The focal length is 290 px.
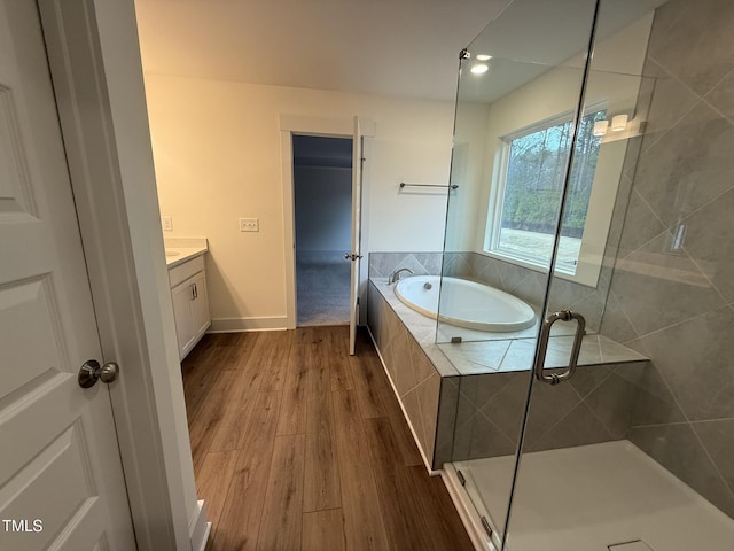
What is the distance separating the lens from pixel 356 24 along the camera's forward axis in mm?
1758

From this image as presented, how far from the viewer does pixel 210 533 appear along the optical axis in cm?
120

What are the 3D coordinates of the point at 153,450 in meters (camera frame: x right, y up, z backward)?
(-0.63, -0.51, -0.86)

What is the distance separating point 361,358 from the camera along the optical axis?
2.62 metres

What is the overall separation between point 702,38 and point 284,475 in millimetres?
2936

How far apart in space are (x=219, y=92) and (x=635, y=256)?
334 cm

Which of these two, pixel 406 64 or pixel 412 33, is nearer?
pixel 412 33

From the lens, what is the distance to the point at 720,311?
1.35 meters

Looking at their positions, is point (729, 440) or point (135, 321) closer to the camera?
point (135, 321)

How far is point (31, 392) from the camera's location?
0.62 meters

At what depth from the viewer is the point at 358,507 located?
1.32 metres

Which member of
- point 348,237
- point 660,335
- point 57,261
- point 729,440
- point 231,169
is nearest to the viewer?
point 57,261

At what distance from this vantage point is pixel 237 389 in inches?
83.7

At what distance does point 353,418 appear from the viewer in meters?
1.87

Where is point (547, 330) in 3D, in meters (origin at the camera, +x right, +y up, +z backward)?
(0.70, -0.21, -1.14)

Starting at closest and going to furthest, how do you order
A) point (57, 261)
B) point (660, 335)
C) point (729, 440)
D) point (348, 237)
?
1. point (57, 261)
2. point (729, 440)
3. point (660, 335)
4. point (348, 237)

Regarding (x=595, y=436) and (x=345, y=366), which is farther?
(x=345, y=366)

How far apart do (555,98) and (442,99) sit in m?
1.13

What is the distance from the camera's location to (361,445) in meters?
1.66

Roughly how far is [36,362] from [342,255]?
7008 mm

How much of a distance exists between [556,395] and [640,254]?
0.95 metres

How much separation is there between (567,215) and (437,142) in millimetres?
1635

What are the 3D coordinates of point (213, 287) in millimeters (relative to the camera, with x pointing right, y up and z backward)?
(-1553, -122, -2959)
